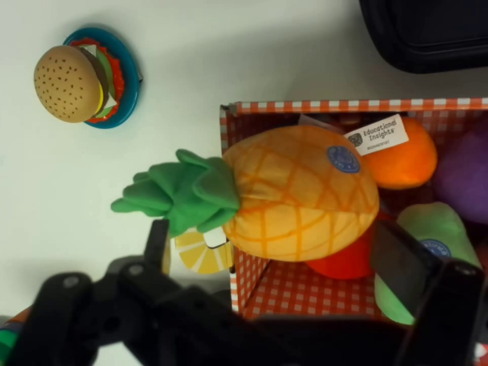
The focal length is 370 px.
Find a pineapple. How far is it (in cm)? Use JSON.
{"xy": [301, 188], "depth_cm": 19.7}
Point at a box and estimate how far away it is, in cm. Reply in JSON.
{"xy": [327, 106], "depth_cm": 22.2}
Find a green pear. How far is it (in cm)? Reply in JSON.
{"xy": [433, 234], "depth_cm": 25.8}
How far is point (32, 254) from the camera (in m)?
0.520
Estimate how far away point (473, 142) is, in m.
0.246
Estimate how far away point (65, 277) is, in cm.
10.8
